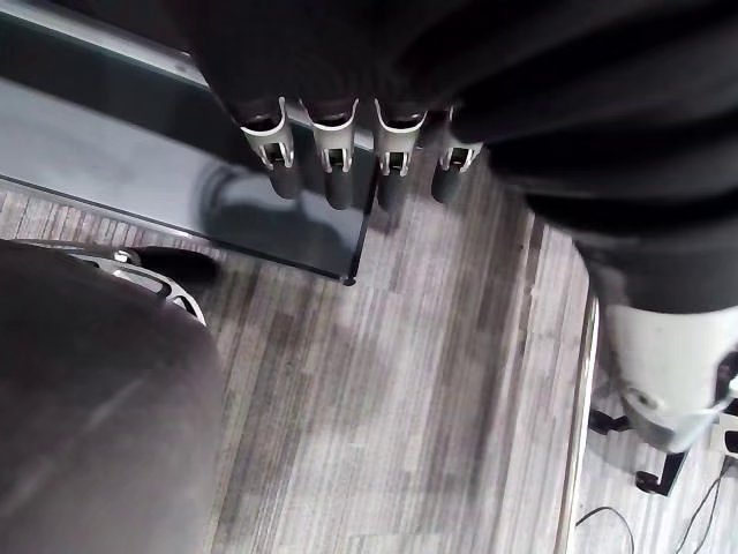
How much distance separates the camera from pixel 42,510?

approximately 9.7 centimeters

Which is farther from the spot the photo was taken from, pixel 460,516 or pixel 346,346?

pixel 460,516

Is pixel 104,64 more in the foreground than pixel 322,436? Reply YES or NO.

YES

